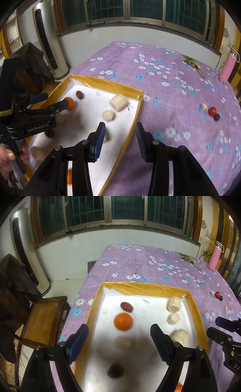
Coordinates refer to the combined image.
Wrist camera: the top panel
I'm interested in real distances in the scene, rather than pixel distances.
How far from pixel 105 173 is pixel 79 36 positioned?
66.63 inches

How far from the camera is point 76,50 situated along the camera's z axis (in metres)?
1.40

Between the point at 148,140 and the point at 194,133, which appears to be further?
the point at 194,133

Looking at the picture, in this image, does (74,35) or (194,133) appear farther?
(74,35)

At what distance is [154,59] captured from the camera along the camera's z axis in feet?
1.19

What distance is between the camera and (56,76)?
1.50 m

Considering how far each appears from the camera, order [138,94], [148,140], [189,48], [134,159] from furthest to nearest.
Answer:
1. [189,48]
2. [138,94]
3. [134,159]
4. [148,140]

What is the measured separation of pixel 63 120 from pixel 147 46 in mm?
524

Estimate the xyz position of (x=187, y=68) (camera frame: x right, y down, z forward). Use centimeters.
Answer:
(31.8, -15.0, 32.7)

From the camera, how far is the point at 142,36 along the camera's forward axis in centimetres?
92.3

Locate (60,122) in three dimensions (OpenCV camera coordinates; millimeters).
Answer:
(-150, 54, 195)

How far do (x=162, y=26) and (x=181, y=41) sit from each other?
286 millimetres

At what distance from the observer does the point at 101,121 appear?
0.20 m

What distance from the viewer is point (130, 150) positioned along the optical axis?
0.16 metres

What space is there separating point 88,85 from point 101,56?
0.668 ft

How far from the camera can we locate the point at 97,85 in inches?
9.53

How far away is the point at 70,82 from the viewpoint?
259 mm
